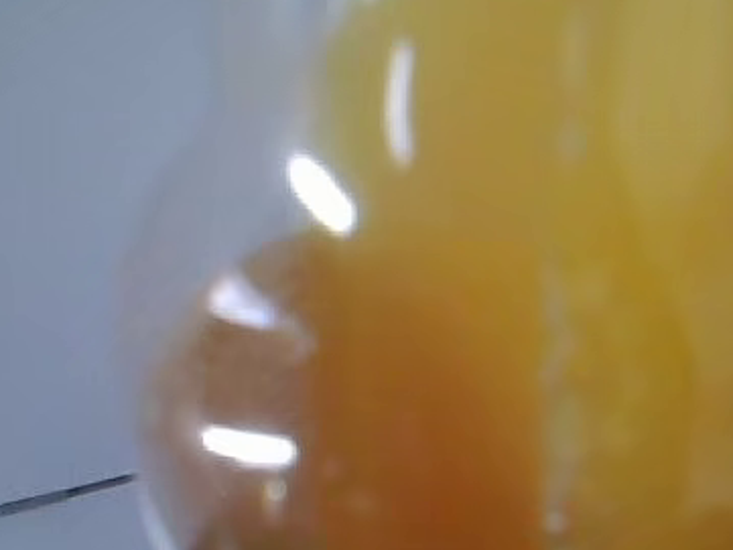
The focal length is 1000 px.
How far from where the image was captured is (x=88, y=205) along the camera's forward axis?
379 mm

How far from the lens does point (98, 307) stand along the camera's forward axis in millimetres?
381

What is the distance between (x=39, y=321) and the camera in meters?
0.38

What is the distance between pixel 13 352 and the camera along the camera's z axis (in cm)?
37.3

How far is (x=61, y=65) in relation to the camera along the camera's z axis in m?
0.38

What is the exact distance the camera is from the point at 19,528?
37.7 cm

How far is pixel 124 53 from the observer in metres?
0.38

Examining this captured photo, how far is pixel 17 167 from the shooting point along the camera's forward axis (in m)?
0.37
